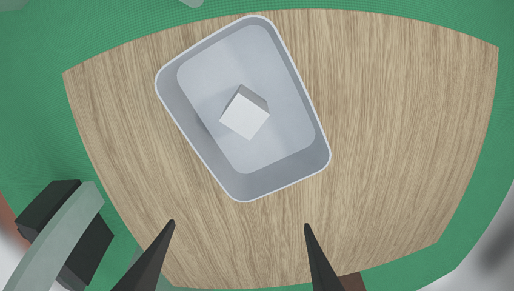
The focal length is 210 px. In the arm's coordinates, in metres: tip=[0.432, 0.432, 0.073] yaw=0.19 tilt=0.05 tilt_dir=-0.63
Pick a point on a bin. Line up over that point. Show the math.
Bin: pixel (213, 87)
Going straight down, the gripper lands at: (244, 132)
Offset right in the image ≈ -0.053 m
Offset up in the image ≈ 0.051 m
Image right, in the arm's axes = (cos(yaw), sin(yaw)) = (cos(0.19), sin(0.19)) = (0.982, 0.189)
Image up, in the arm's axes = (-sin(yaw), cos(yaw)) = (-0.189, 0.982)
Move = offset right * image right + offset up * image up = -0.053 * (0.982, 0.189) + 0.051 * (-0.189, 0.982) = (-0.062, 0.040) m
New position = tip + move = (0.432, 0.432) + (-0.062, 0.040) = (0.370, 0.472) m
Distance to move = sqrt((-0.062)^2 + 0.040^2) = 0.074 m
Lined up to begin with (within 0.02 m)? 0.074 >= 0.02, so no
